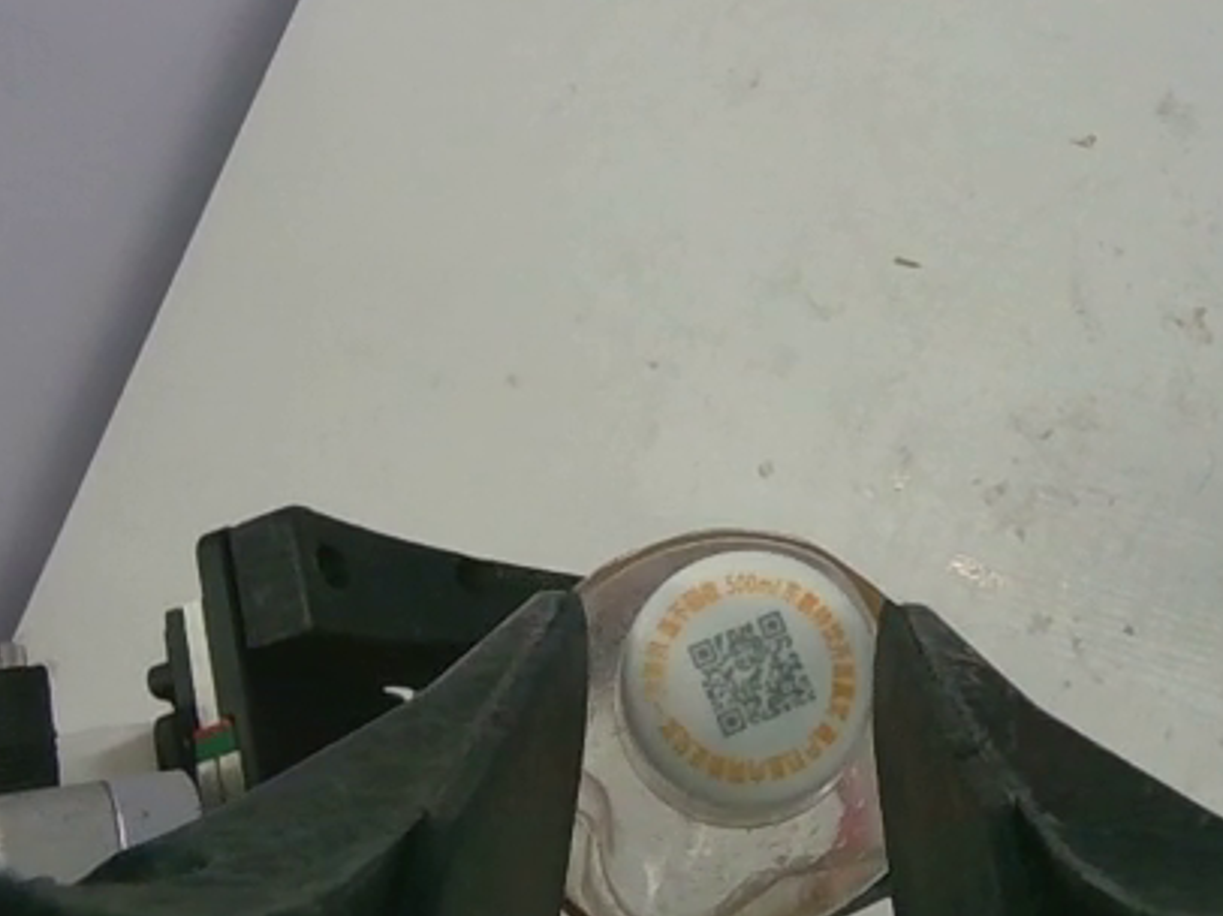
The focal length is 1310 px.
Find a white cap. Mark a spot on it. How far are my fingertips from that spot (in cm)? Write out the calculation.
Where the fingertips would meet: at (722, 619), depth ≈ 14.9 cm
White cap: at (745, 685), depth ≈ 15.9 cm
Ahead = object depth - fingertip depth = 15.9 - 14.9 = 1.0 cm
Right of the fingertips ≈ 0.3 cm
Down from the fingertips ≈ 0.9 cm
Distance = √(ahead² + right² + down²) = √(1.0² + 0.3² + 0.9²) = 1.4 cm
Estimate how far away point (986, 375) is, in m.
0.56
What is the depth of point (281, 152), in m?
0.71
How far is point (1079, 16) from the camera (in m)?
0.58
